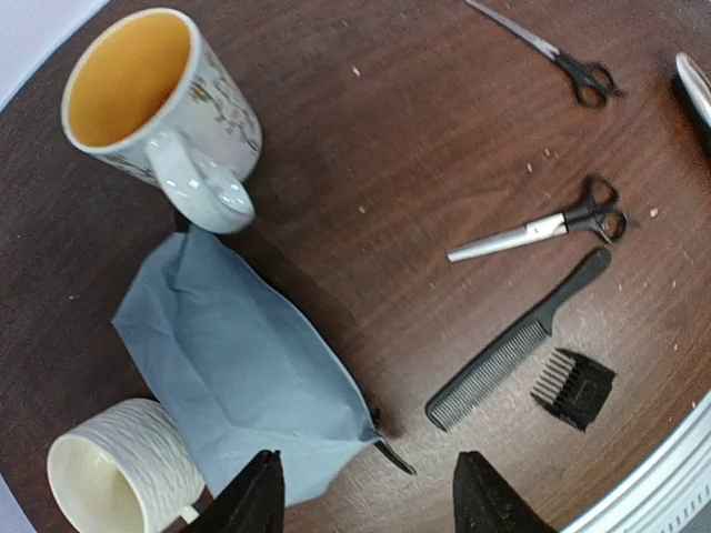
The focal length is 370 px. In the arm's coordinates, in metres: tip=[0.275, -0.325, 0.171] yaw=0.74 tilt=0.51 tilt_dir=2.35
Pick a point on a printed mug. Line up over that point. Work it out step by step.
Printed mug: at (153, 106)
Where the gripper would land: (374, 374)
Gap right in the image: about -0.152 m
Gap up in the image: about 0.182 m
Image right, in the arm's axes = (cos(yaw), sin(yaw)) = (cos(0.74), sin(0.74)) = (0.738, 0.674)
Image up, in the arm's axes = (-sin(yaw), cos(yaw)) = (-0.674, 0.738)
Move = gap right * image right + gap up * image up = -0.152 * (0.738, 0.674) + 0.182 * (-0.674, 0.738) = (-0.235, 0.032) m
Goal = tip + move = (0.275, -0.325) + (-0.235, 0.032) = (0.040, -0.293) m
Length of the move = sqrt((-0.235)^2 + 0.032^2) = 0.237 m
Lined up before moving (within 0.02 m)? 0.237 >= 0.02, so no
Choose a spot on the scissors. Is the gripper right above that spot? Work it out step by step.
Scissors: at (593, 83)
Where the gripper would land: (374, 374)
Gap right in the image: about 0.191 m
Gap up in the image: about 0.233 m
Image right, in the arm's axes = (cos(yaw), sin(yaw)) = (cos(0.74), sin(0.74)) = (0.738, 0.674)
Image up, in the arm's axes = (-sin(yaw), cos(yaw)) = (-0.674, 0.738)
Move = gap right * image right + gap up * image up = 0.191 * (0.738, 0.674) + 0.233 * (-0.674, 0.738) = (-0.016, 0.301) m
Goal = tip + move = (0.275, -0.325) + (-0.016, 0.301) = (0.259, -0.024) m
Length of the move = sqrt((-0.016)^2 + 0.301^2) = 0.301 m
Lined up (within 0.02 m)? 0.301 >= 0.02, so no
